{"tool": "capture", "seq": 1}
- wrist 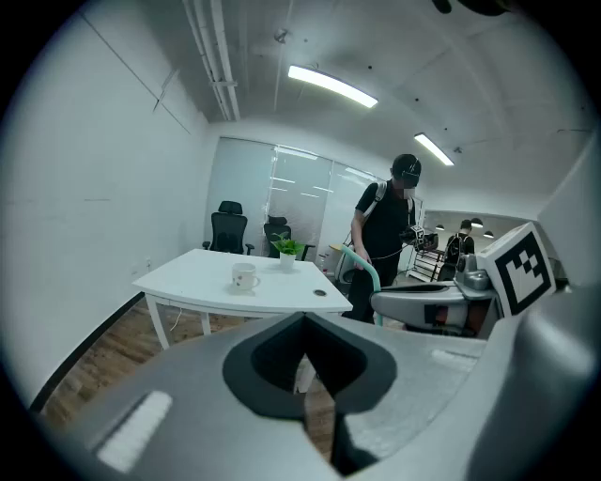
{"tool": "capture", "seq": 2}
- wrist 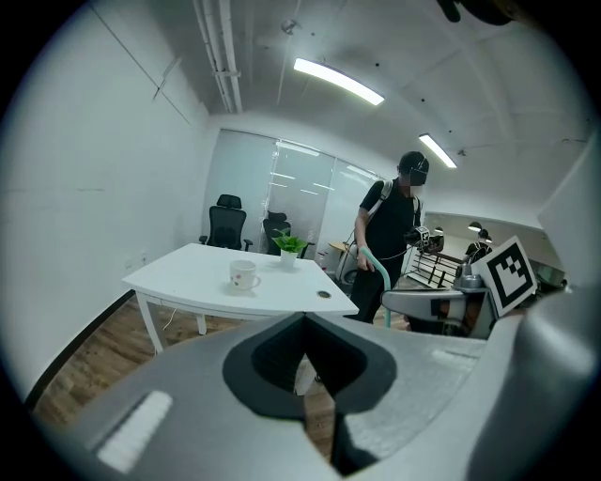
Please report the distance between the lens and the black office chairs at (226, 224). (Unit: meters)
Around 1.82 m.
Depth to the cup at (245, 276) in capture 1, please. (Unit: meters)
Around 0.51 m.
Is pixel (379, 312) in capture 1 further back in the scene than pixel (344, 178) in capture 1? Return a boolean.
False
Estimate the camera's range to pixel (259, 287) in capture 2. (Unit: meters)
Around 0.54 m.
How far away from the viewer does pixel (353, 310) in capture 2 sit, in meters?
Around 0.51 m.
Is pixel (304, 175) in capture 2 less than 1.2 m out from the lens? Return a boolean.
False
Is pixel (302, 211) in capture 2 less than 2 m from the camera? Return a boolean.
False
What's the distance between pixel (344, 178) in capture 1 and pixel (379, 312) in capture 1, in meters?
Around 2.87 m.
